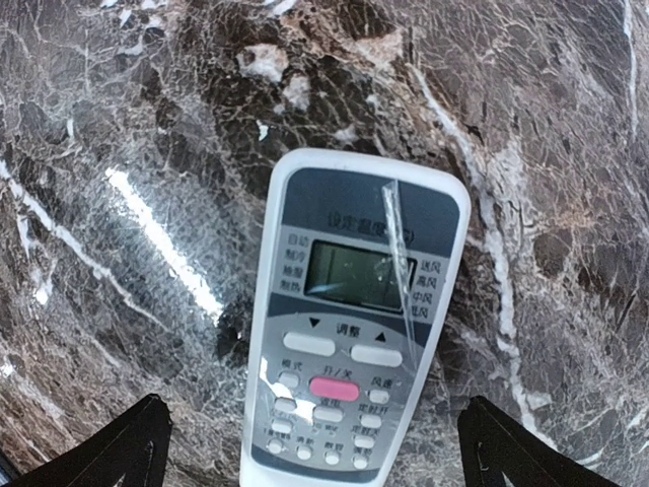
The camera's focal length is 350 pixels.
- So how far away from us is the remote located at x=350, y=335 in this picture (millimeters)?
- 93 millimeters
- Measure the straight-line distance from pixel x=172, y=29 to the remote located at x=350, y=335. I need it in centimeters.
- 11.5 centimeters
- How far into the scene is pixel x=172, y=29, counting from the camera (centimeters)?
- 9.8 centimeters
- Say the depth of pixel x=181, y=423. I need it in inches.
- 5.0 inches
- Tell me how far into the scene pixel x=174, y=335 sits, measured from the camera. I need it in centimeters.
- 11.8 centimeters
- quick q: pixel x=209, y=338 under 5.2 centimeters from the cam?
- no
